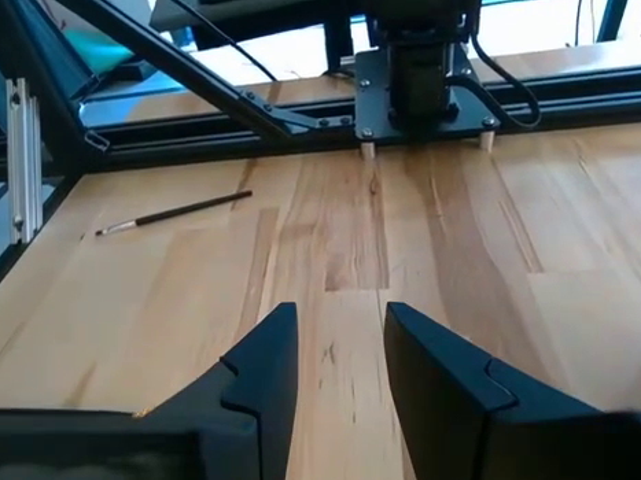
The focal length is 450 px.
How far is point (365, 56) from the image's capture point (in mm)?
528

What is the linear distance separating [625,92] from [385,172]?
242mm

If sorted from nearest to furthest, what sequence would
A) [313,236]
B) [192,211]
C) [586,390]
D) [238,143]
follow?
1. [586,390]
2. [313,236]
3. [192,211]
4. [238,143]

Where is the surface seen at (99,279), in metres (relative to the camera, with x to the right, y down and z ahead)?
(-0.174, 0.031, 0.343)

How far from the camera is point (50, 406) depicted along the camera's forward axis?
0.864 feet

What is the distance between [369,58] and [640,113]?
275mm

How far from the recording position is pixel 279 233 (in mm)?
354

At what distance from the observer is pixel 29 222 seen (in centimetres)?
39.3

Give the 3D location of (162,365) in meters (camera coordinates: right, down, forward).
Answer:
(-0.099, 0.079, 0.276)

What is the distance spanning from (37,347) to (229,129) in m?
0.273

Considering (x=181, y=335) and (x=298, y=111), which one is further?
(x=298, y=111)

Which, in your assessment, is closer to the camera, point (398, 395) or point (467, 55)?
point (398, 395)

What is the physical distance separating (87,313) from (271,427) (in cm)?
30.2

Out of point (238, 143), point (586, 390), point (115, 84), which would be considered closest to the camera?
point (586, 390)

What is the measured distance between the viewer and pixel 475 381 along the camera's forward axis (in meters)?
0.066

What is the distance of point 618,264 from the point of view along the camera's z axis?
289 mm

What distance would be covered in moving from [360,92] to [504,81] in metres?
0.142

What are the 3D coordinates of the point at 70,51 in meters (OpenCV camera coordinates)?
(-1.551, -1.171, 2.693)

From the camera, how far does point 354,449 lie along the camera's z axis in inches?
8.84

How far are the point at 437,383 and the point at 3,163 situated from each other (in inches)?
22.08

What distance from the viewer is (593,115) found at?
0.405 meters

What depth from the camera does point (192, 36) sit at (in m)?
0.657

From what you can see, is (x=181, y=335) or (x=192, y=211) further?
(x=192, y=211)
